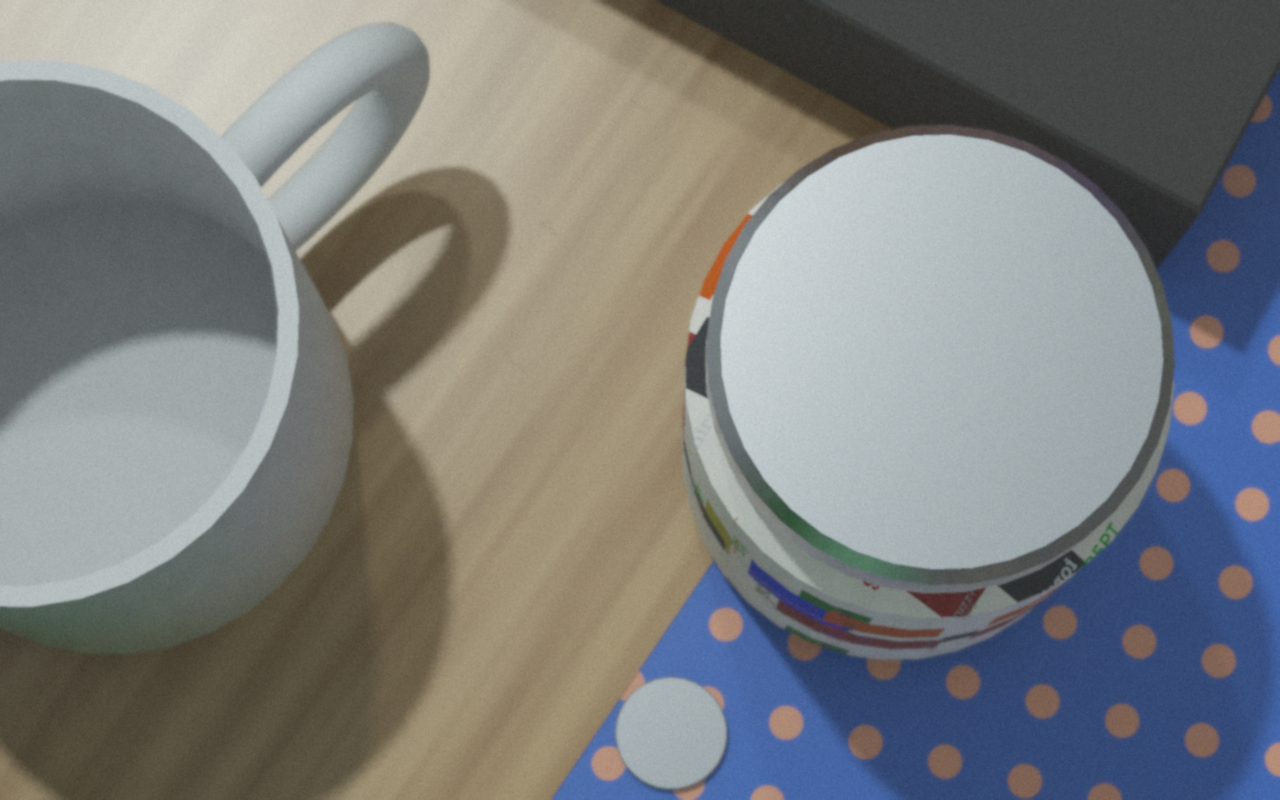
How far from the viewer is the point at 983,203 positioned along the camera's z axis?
1.417 ft

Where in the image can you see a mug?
(174,339)

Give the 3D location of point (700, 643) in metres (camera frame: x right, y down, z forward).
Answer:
(0.010, 0.042, 0.522)

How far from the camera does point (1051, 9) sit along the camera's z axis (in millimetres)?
492

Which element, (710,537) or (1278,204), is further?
(1278,204)

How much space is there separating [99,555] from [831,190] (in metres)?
0.16

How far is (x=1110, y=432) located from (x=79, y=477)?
189 millimetres

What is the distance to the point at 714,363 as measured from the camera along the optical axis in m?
0.43

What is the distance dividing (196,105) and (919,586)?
7.03 inches

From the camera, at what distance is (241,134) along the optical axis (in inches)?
18.25

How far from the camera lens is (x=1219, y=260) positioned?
0.53m

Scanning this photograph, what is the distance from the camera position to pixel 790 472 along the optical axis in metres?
0.43

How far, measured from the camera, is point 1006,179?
17.03 inches

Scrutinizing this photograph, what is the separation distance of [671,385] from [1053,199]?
113 millimetres

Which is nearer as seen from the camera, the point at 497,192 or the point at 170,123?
the point at 170,123

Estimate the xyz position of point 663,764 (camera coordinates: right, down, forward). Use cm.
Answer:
(0.4, 6.2, 51.6)

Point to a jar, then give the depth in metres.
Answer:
(923, 390), 0.428 metres

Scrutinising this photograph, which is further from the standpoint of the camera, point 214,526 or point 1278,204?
point 1278,204

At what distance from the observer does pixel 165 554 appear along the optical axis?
0.44 metres
